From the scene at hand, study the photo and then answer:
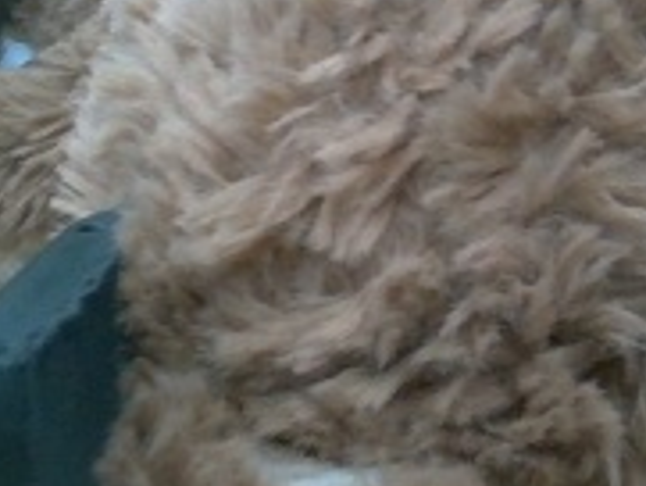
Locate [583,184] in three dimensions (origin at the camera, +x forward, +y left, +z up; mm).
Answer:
(67, -23, 5)

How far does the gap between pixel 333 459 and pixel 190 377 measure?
0.61 inches

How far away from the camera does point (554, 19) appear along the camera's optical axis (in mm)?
69

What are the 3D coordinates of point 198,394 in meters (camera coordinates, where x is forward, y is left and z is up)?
(0.074, 0.011, -0.014)

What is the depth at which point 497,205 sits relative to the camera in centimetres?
6.8

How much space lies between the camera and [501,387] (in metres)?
0.068

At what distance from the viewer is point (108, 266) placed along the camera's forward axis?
3.03 inches

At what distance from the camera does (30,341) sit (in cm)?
6.6

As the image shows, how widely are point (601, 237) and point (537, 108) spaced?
0.042ft

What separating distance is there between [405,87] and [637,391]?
0.035 m

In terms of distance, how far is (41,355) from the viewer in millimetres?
66

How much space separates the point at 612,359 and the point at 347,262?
25 mm

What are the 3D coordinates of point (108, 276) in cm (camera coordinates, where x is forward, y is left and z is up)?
(7.6, 2.0, -0.3)

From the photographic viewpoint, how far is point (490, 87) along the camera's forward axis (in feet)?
0.227

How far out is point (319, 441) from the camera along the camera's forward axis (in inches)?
2.77

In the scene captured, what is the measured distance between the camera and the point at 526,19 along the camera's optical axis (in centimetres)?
7.0

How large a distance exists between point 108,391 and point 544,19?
0.175 ft
